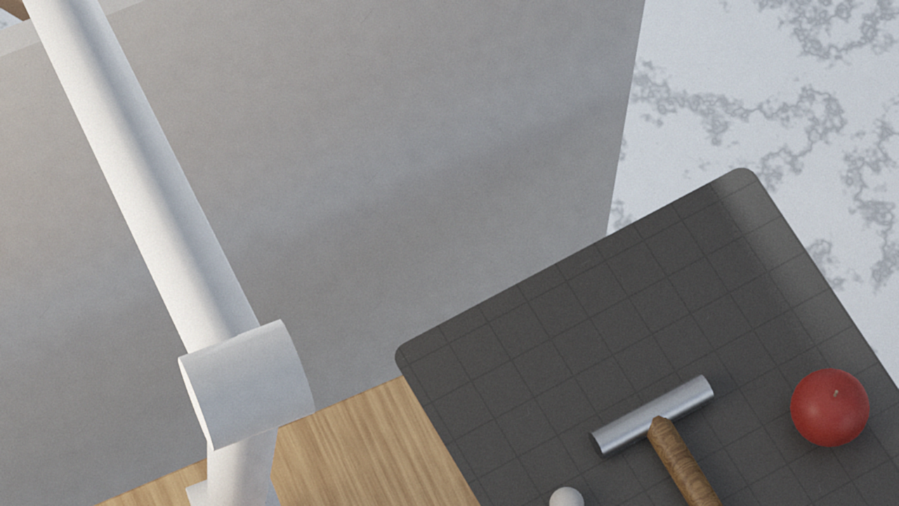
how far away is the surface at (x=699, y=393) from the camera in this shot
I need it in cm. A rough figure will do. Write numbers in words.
two hundred thirty-seven centimetres
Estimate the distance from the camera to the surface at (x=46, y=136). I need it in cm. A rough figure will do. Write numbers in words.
two hundred fifteen centimetres
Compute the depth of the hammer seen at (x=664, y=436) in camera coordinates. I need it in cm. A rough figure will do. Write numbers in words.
two hundred thirty-six centimetres
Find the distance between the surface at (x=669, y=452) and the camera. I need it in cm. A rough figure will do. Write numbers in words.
two hundred thirty-five centimetres
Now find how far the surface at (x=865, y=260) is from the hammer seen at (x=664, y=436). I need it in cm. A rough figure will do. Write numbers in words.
eighty-seven centimetres
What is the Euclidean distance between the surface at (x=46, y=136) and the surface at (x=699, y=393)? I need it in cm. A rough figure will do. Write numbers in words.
sixty-one centimetres
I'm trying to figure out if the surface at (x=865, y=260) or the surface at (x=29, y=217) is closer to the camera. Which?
the surface at (x=29, y=217)
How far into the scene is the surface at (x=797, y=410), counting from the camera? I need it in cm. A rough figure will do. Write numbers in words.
two hundred thirty-five centimetres
